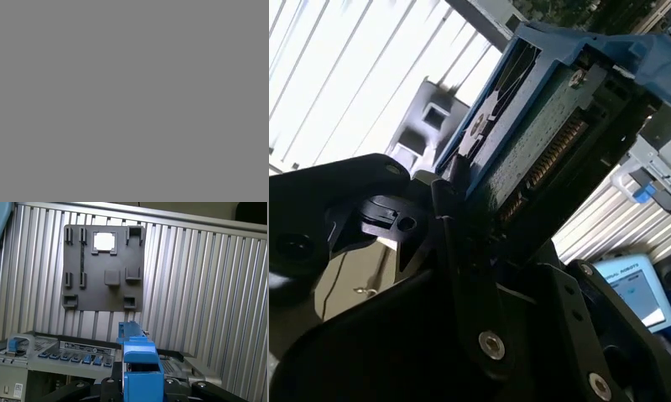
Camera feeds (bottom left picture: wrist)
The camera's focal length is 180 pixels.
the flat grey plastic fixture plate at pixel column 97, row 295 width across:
20.5 cm
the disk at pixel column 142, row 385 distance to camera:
10.3 cm
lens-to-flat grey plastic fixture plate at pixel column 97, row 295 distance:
47.6 cm
